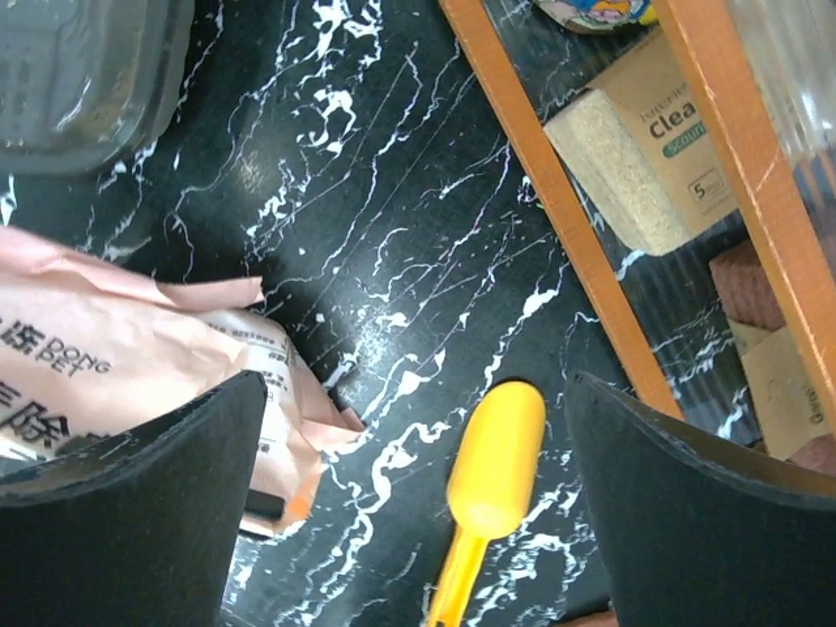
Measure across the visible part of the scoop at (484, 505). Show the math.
Actual size: about 5.7 cm
Edges: (446, 498), (525, 513)
Size in the image = sqrt((525 - 446)^2 + (513 - 498)^2) = 80 px
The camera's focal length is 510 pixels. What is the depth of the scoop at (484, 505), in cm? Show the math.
Depth = focal length * actual size / size in the image = 510 * 5.7 / 80 = 36.3 cm
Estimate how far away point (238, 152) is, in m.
0.344
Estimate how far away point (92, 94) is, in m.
0.254
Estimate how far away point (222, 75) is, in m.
0.333
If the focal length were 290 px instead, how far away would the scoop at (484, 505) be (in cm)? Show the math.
Depth = focal length * actual size / size in the image = 290 * 5.7 / 80 = 20.7 cm
